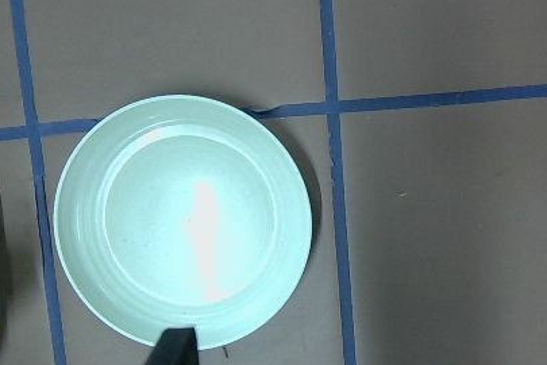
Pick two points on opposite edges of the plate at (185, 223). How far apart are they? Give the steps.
Actual span ≈ 19.6 cm
Edges: (55, 211), (311, 230)
Span in pixels = √((311 - 55)² + (230 - 211)²) = 257 px
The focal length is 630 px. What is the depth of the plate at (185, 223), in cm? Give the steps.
Depth = focal length · actual span / span in pixels = 630 · 19.6 / 257 = 48.0 cm
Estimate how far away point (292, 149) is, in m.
0.499
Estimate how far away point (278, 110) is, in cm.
49.6
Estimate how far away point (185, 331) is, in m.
0.140
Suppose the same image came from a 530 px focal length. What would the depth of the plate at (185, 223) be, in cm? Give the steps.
Depth = focal length · actual span / span in pixels = 530 · 19.6 / 257 = 40.4 cm
